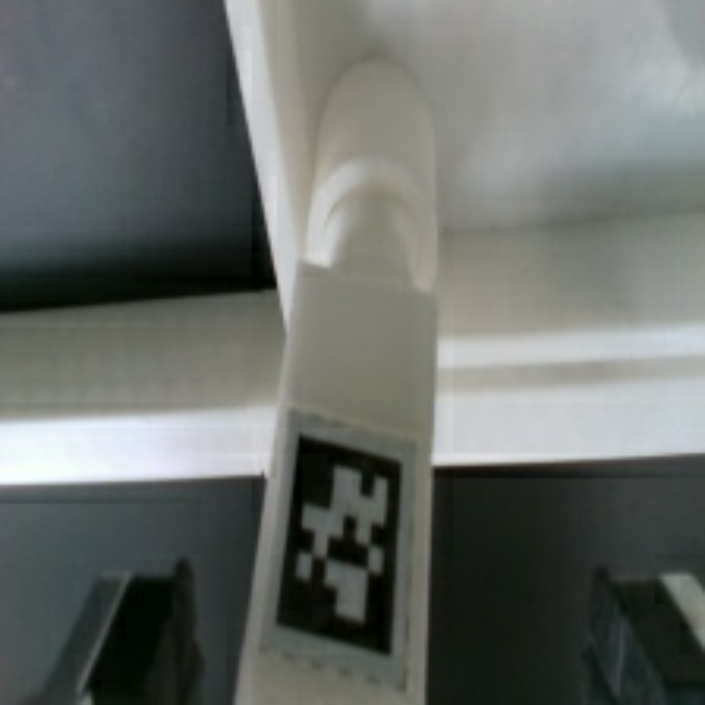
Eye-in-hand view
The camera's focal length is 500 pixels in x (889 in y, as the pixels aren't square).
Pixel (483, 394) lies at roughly 14.9 centimetres from the camera.
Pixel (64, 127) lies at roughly 15.2 centimetres from the camera.
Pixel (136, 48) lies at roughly 13.9 centimetres from the camera.
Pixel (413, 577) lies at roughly 9.0 centimetres from the camera.
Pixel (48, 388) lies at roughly 17.1 centimetres from the camera.
